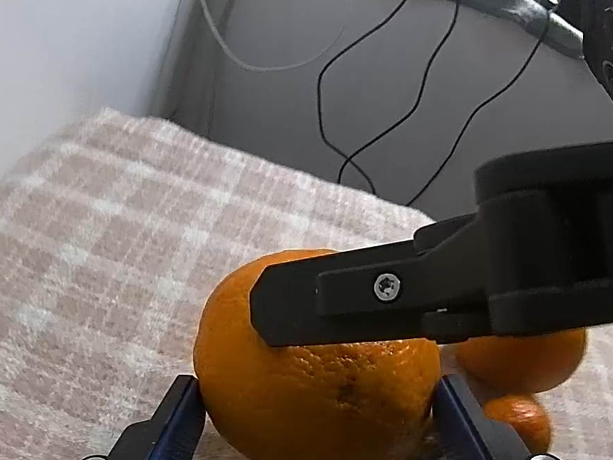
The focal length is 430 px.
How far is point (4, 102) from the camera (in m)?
0.19
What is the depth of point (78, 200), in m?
0.21
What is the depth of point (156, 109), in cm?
46.4
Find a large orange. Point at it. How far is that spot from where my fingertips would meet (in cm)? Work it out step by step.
Where the fingertips would meet: pixel (318, 381), depth ~ 13.1 cm
Large orange: pixel (333, 411), depth ~ 9.6 cm
Forward = object depth - fingertip depth = 9.6 - 13.1 = -3.5 cm
Right of the fingertips ~ 0.4 cm
Down from the fingertips ~ -0.2 cm
Total distance = sqrt(forward**2 + right**2 + down**2) = sqrt((-3.5)**2 + 0.4**2 + (-0.2)**2) = 3.5 cm
